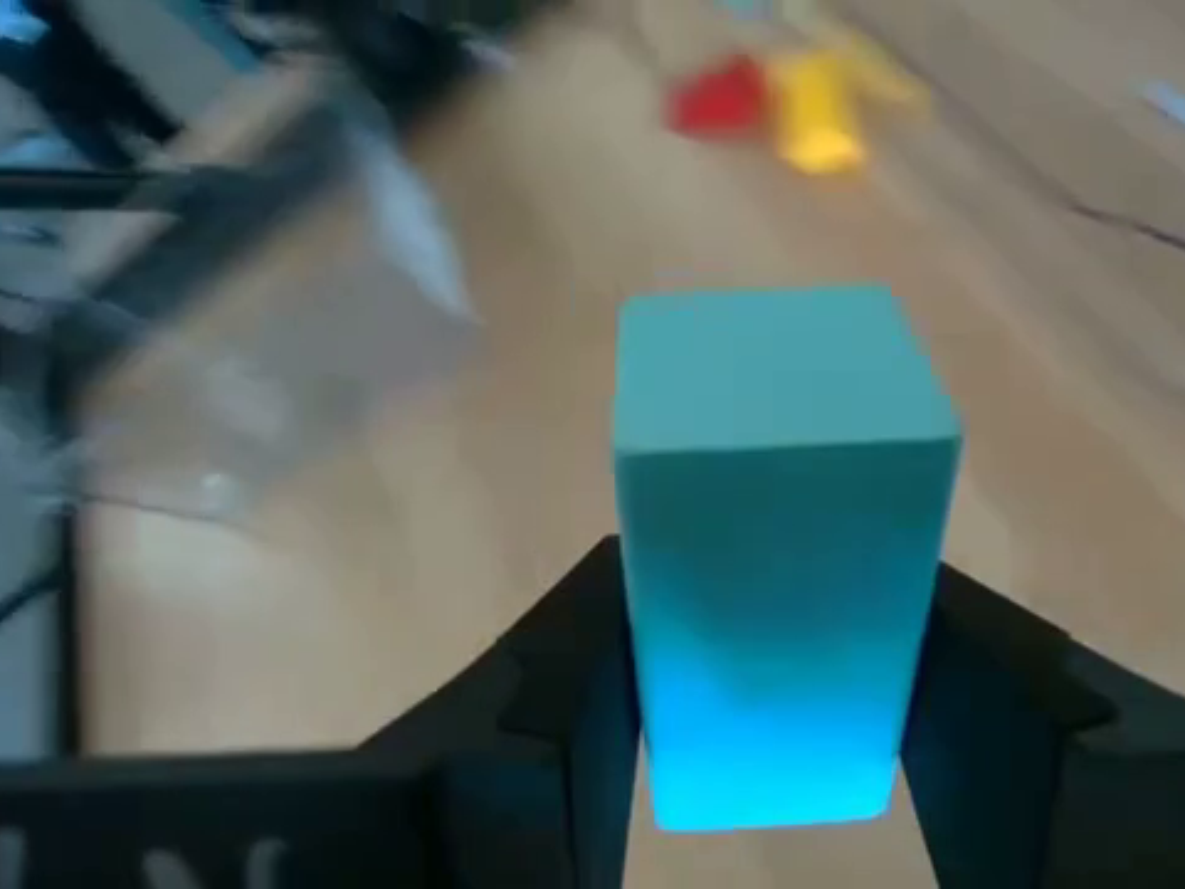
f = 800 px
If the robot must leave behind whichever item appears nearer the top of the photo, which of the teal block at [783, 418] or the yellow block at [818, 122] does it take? The teal block.
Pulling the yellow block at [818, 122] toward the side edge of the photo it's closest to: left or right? Right.
